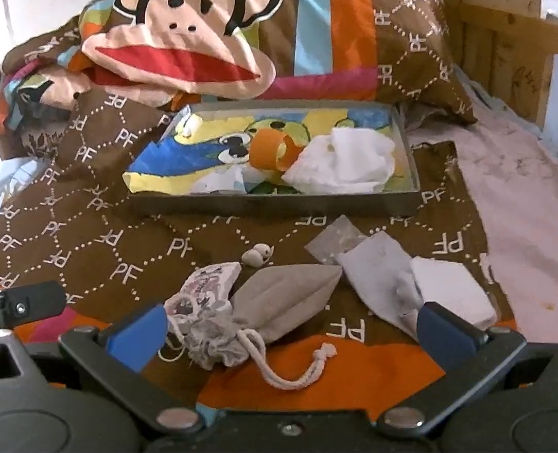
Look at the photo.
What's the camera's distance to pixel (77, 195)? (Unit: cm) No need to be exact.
53
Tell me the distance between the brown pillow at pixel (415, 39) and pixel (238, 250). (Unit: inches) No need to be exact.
18
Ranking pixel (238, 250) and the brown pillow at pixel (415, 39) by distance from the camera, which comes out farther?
brown pillow at pixel (415, 39)
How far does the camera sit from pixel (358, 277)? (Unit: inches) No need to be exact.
13
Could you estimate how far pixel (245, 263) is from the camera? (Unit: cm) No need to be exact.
40
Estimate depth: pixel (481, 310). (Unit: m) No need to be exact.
0.29
